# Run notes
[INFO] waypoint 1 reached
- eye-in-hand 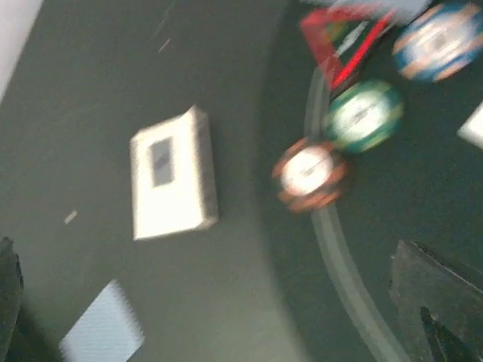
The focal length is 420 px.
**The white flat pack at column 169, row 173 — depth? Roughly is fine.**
roughly 0.33 m

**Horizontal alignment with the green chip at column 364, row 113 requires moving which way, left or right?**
right

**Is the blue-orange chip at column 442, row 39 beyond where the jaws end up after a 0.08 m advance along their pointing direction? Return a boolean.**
true

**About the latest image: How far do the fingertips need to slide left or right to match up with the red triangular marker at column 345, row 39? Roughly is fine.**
right by 0.09 m

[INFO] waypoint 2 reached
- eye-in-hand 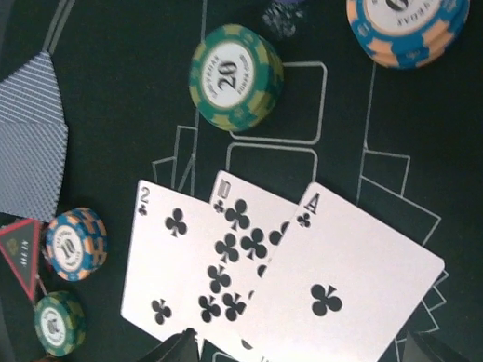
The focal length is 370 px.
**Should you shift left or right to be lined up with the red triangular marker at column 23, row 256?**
left

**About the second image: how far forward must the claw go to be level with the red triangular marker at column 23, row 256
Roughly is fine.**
roughly 0.13 m

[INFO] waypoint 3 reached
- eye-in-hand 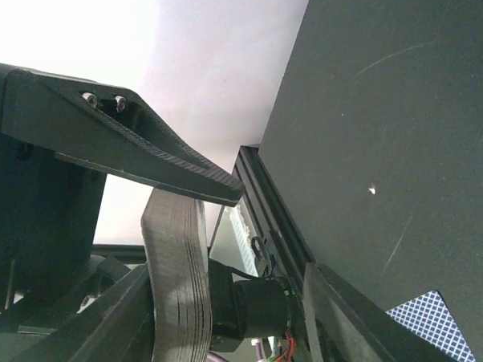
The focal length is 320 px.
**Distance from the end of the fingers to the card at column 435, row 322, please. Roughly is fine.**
roughly 0.19 m

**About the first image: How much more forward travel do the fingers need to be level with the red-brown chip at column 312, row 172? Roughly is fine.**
roughly 0.15 m

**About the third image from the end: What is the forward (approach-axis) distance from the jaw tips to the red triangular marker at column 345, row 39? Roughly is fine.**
roughly 0.20 m

